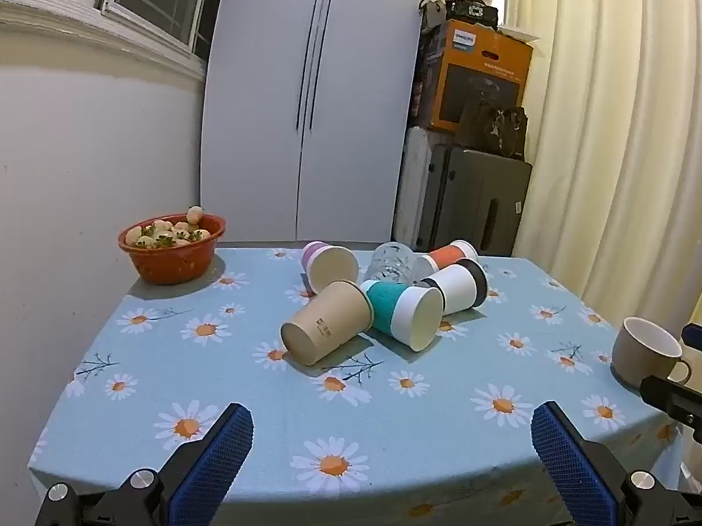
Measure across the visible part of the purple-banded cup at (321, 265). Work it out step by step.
Physical size ≈ 7.6 cm
Edge pixels: (302, 272), (353, 255)
Apparent size = √((353 − 302)² + (272 − 255)²) = 54 px
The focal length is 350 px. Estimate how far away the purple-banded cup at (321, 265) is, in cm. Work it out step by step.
Distance from the camera = focal length × physical size ÷ apparent size = 350 × 7.6 ÷ 54 = 49.3 cm
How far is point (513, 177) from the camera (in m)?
1.309
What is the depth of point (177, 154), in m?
1.148
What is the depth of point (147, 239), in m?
0.401
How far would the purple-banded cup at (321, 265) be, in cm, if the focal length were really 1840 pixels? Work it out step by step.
Distance from the camera = focal length × physical size ÷ apparent size = 1840 × 7.6 ÷ 54 = 259.0 cm
